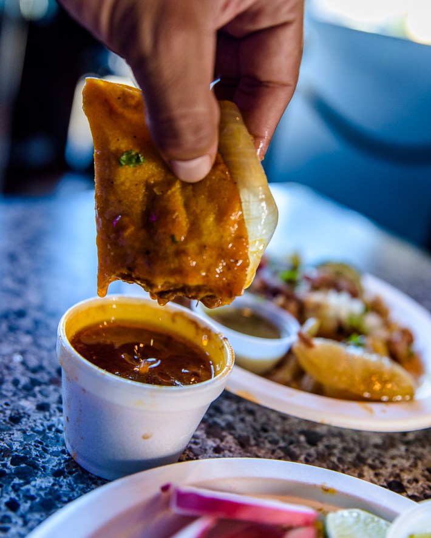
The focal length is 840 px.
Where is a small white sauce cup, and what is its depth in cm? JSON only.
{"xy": [126, 404], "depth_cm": 32.2}
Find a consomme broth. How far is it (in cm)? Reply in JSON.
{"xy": [143, 353], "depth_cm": 36.1}
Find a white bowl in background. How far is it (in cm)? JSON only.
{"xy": [251, 343], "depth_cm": 45.9}
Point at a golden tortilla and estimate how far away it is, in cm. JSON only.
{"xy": [159, 209], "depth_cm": 32.7}
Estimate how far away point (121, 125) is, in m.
0.331
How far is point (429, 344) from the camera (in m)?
0.549
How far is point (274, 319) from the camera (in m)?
0.519
